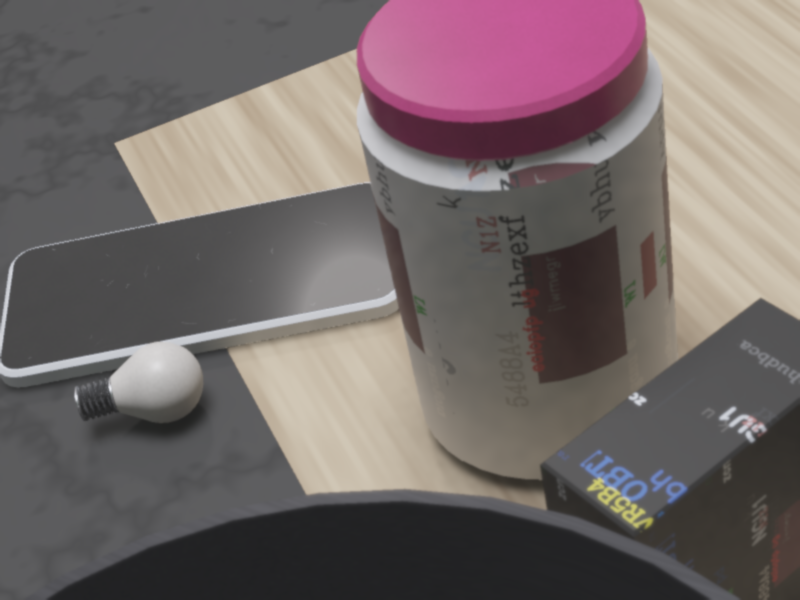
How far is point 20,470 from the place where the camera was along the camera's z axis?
18.67 inches

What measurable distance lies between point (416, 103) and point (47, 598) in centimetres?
14.4

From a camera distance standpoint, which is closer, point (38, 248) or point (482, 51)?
point (482, 51)

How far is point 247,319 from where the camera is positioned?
0.497 metres

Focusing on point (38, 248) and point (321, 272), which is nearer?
point (321, 272)

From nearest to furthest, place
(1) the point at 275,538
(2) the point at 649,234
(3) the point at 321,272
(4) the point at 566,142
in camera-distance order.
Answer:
(1) the point at 275,538 → (4) the point at 566,142 → (2) the point at 649,234 → (3) the point at 321,272

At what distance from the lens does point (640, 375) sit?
0.413 m

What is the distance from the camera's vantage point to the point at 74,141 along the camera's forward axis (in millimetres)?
609

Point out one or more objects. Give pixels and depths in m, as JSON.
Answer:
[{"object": "jar", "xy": [520, 214], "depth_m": 0.361}]

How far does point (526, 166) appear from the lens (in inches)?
14.00

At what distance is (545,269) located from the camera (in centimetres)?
37.3

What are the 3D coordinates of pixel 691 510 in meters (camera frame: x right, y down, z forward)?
(0.062, 0.045, 0.315)

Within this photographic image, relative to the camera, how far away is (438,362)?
412mm

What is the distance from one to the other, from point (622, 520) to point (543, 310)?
0.287 ft

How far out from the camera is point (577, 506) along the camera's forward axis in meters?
0.319

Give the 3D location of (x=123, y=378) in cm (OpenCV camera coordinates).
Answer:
(-8.7, 2.5, 46.6)

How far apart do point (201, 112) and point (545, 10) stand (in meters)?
0.262

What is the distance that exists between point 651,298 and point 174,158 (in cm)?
25.0
